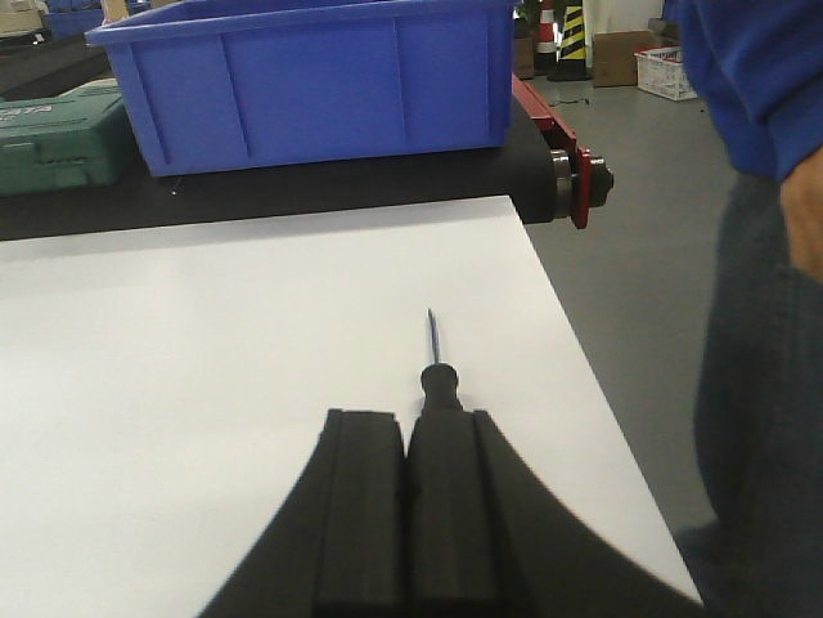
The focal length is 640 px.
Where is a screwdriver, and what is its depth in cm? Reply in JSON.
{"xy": [450, 533], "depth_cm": 8.1}
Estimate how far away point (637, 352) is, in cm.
175.3
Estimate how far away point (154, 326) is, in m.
0.559
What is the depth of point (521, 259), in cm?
60.6
